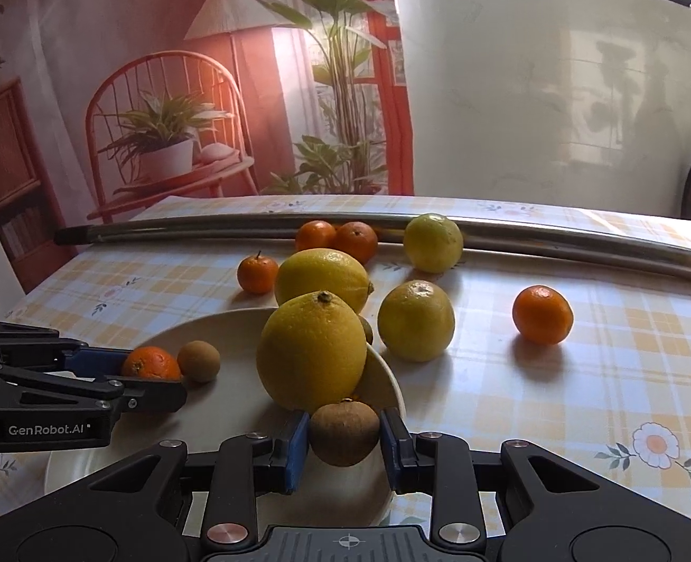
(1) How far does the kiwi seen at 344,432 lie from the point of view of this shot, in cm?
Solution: 12.5 centimeters
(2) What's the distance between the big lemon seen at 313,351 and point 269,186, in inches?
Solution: 38.7 inches
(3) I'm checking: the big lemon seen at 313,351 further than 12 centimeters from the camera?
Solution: yes
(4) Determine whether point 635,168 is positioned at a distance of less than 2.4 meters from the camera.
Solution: yes
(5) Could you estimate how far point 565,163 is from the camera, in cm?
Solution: 121.0 centimeters
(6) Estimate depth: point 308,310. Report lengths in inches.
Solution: 6.6 inches
